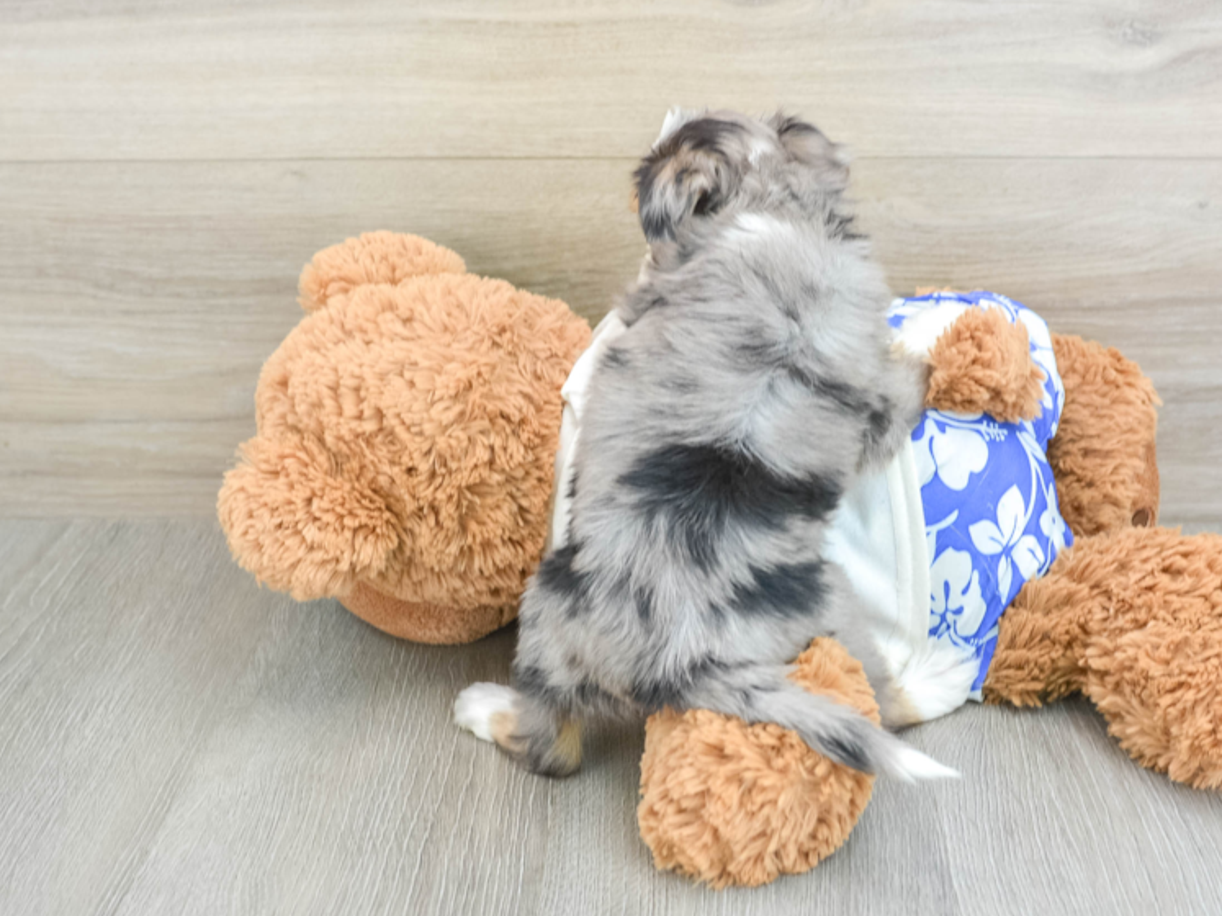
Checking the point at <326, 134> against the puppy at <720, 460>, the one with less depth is the puppy at <720, 460>.
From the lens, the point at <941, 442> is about 559 millimetres away.
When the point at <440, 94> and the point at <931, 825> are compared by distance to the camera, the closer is the point at <931, 825>.
